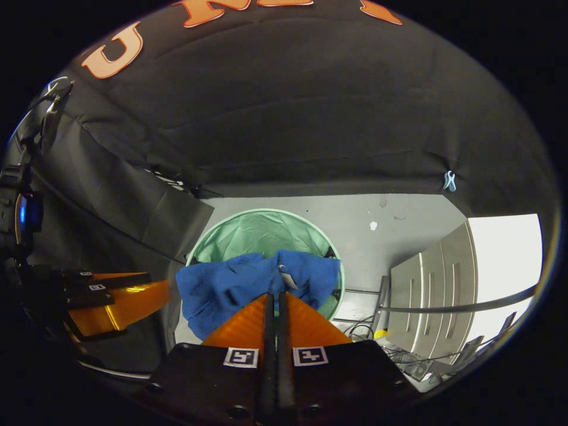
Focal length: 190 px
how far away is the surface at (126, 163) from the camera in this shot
65.5 centimetres
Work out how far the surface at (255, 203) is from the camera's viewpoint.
107.5 centimetres
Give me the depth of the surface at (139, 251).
76.5 centimetres
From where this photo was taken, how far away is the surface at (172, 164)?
83.5 centimetres
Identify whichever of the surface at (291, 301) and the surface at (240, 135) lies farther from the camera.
the surface at (240, 135)
